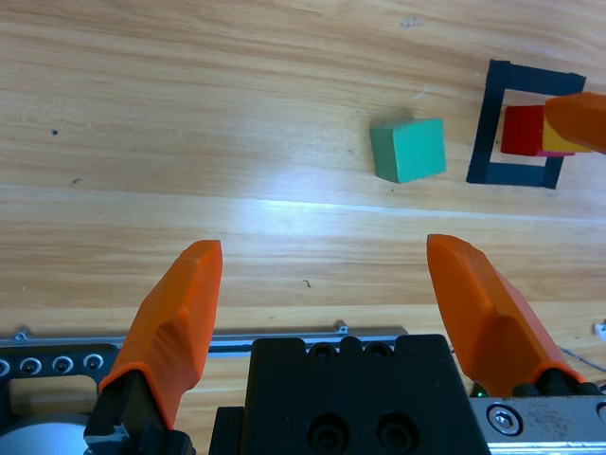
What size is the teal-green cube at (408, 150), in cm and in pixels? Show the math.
Actual size ~ 5.2 cm
Edge pixels: (374, 156), (443, 145)
Size in pixels = sqrt((443 - 374)**2 + (156 - 145)**2) = 70 px
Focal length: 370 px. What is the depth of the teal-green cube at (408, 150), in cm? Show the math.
Distance from the camera = focal length * actual size / size in pixels = 370 * 5.2 / 70 = 27.5 cm
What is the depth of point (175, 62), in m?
0.254
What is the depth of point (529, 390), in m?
0.080
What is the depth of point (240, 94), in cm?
26.9
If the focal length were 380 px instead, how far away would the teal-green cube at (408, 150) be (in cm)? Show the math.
Distance from the camera = focal length * actual size / size in pixels = 380 * 5.2 / 70 = 28.2 cm
